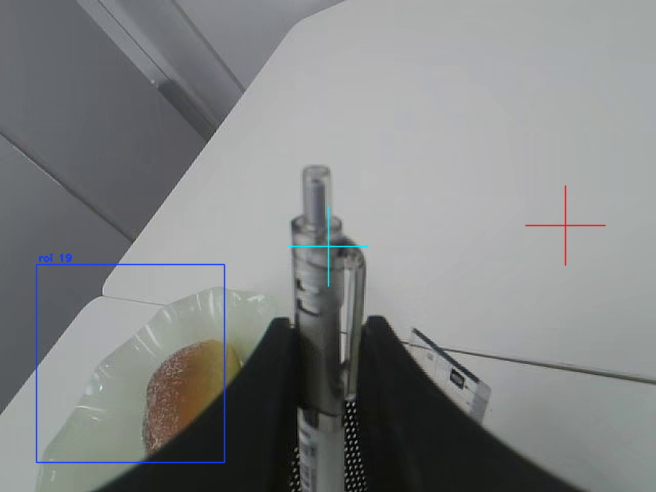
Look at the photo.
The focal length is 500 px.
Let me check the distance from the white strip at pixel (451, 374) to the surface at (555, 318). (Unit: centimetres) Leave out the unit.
6.6
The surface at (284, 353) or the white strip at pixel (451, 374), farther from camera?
white strip at pixel (451, 374)
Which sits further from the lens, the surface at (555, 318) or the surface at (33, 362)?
surface at (33, 362)
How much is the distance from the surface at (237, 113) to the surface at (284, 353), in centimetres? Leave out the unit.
75.7
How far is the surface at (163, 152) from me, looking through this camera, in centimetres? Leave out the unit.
122.6
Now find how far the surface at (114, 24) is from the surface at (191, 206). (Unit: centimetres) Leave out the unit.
91.3
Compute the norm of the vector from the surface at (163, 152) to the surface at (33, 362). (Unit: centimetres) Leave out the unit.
53.4
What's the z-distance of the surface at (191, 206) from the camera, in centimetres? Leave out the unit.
66.9
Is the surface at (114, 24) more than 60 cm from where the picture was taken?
yep
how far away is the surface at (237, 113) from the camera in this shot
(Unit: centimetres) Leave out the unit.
81.0
